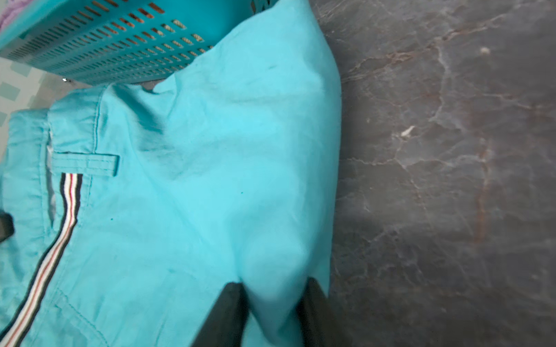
Tell me the distance from the viewpoint to the point at (277, 147). The point at (277, 147) sits about 101 millimetres away.
quick q: the point at (127, 71) under 400 millimetres from the cam? yes
How far into the scene is the point at (71, 33), counting from the camera? It's 148 millimetres away.
Give me the range from the camera to the point at (380, 132). It's roughly 119 millimetres from the lens.
What's the depth to the point at (123, 263)? 142 millimetres, roughly.
Give the depth of the point at (37, 228) relative to the camera. 167 millimetres.
what depth is the point at (409, 74) at 120 millimetres.
